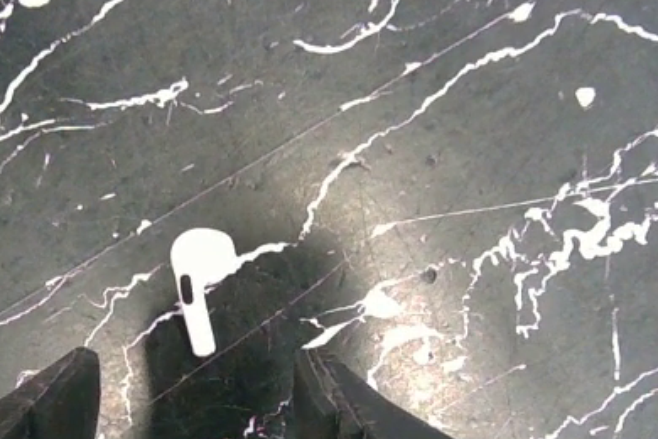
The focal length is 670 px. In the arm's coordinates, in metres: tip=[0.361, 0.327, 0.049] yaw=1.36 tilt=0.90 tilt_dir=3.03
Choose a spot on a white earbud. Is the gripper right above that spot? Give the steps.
White earbud: at (201, 254)
Spot straight below the gripper: (209, 350)
Offset right in the image ≈ -0.003 m
Offset up in the image ≈ 0.026 m
Image right, in the arm's axes = (cos(yaw), sin(yaw)) = (cos(1.36), sin(1.36)) = (0.209, 0.978)
Image up, in the arm's axes = (-sin(yaw), cos(yaw)) = (-0.978, 0.209)
Move = offset right × image right + offset up × image up = -0.003 × (0.209, 0.978) + 0.026 × (-0.978, 0.209) = (-0.026, 0.002) m
Target = tip + move = (0.361, 0.327) + (-0.026, 0.002) = (0.335, 0.329) m
Distance to move = √((-0.026)² + 0.002²) = 0.026 m
Lined up (within 0.02 m)? 0.026 ≥ 0.02, so no
